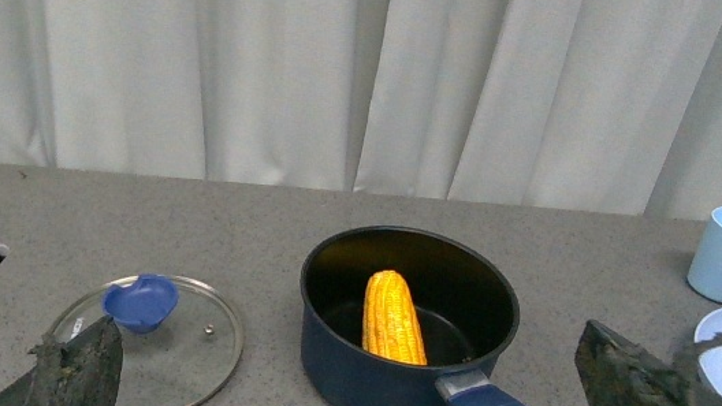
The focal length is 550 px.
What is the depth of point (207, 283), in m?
0.558
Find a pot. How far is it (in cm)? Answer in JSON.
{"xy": [464, 297], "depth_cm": 48.6}
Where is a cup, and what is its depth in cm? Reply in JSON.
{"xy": [710, 276], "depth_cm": 57.9}
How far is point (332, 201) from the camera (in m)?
0.711
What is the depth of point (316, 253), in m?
0.461
